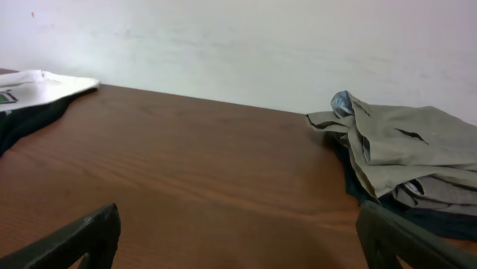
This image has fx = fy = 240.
Q: Relative to the hand, does the black garment at x=449, y=225 fall on the left or right?
A: right
Q: My hand camera: how far up or down to the black garment at x=449, y=225 from my aim? Give it in mm.
A: down by 160 millimeters
Q: how far forward must the claw go to be level with the black garment at x=449, y=225
Give it in mm.
A: 158 millimeters
